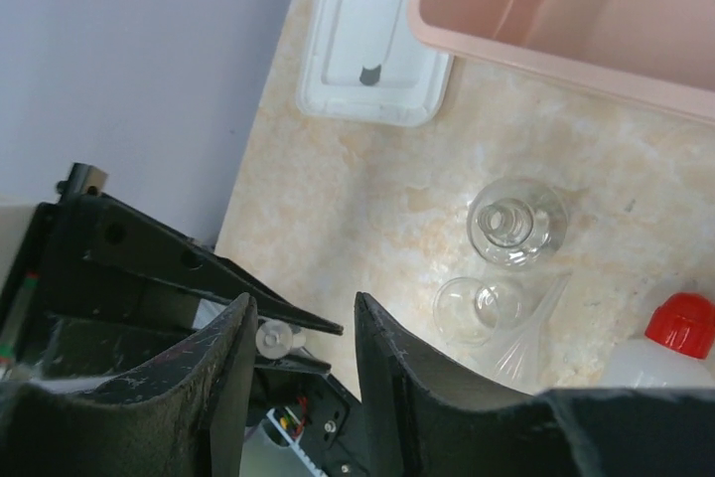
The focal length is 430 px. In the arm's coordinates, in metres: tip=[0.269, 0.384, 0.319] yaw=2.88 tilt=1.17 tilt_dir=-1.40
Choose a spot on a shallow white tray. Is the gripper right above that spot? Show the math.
Shallow white tray: at (373, 60)
Where the gripper would land: (554, 297)
Error right in the image ≈ -0.173 m
Error up in the image ≈ 0.275 m
Image right, in the arm's axes = (cos(yaw), sin(yaw)) = (cos(2.88), sin(2.88)) = (-0.966, 0.259)
Image up, in the arm's axes = (-sin(yaw), cos(yaw)) = (-0.259, -0.966)
Move = error right × image right + error up × image up = -0.173 × (-0.966, 0.259) + 0.275 × (-0.259, -0.966) = (0.096, -0.310) m
Goal = tip + move = (0.269, 0.384) + (0.096, -0.310) = (0.365, 0.074) m
Distance to move = √(0.096² + (-0.310)²) = 0.325 m
Lined up (within 0.02 m)? 0.325 ≥ 0.02, so no
